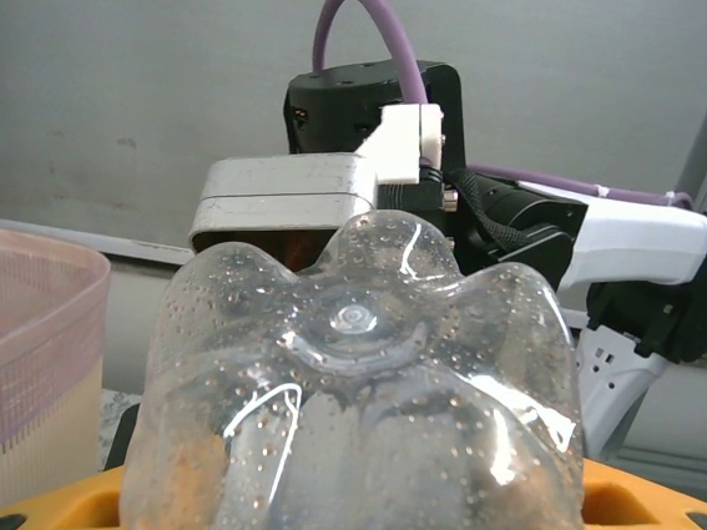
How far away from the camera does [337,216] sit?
106 millimetres

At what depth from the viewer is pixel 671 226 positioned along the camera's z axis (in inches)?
13.35

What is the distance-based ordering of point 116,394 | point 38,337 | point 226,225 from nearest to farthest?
1. point 226,225
2. point 38,337
3. point 116,394

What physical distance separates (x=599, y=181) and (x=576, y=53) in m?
0.184

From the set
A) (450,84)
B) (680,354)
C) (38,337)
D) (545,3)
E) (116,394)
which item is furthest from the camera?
(116,394)

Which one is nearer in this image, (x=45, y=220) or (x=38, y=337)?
(x=38, y=337)

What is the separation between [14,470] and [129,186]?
480 mm

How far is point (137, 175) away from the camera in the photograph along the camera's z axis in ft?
2.438

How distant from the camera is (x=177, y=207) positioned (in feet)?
2.490

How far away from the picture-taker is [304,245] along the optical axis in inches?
4.34

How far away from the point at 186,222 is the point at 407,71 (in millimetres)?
649

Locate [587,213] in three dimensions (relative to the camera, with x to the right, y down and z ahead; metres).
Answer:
(0.133, -0.029, 0.282)

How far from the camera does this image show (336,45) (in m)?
0.666

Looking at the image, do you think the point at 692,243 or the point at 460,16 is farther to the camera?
the point at 460,16

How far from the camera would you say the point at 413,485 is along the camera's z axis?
0.173 ft

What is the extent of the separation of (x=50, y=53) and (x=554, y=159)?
73.6cm

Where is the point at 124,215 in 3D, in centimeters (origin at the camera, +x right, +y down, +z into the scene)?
(-36.3, -7.9, 76.7)

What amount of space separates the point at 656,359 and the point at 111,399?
0.708 metres

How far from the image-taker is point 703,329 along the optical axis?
0.393m

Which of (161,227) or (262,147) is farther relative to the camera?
(161,227)

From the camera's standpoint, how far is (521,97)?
2.268 feet

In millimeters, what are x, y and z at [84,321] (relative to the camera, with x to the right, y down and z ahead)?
(-228, 47, 406)

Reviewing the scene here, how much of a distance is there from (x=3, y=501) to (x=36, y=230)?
1.708 feet
